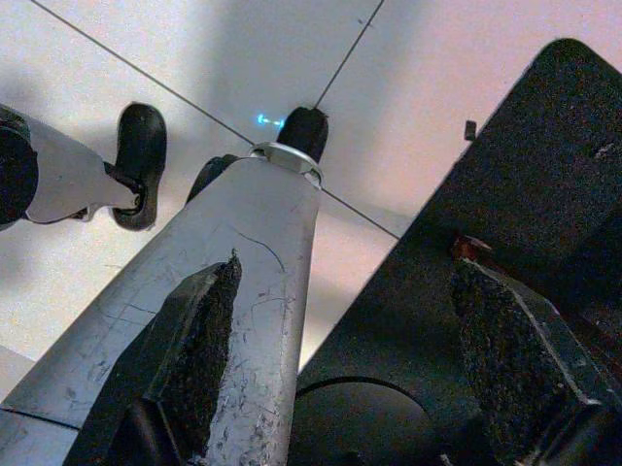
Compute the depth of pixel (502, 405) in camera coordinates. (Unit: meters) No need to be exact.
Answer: Roughly 0.08 meters.
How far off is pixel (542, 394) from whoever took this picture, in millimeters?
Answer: Roughly 72 millimeters.
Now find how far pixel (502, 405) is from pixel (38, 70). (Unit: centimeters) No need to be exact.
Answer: Roughly 71 centimeters.
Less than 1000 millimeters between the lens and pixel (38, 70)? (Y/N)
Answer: Y.
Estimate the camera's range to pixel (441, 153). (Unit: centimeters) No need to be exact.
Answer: Roughly 59 centimeters.
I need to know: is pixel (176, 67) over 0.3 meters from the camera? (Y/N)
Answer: Y.
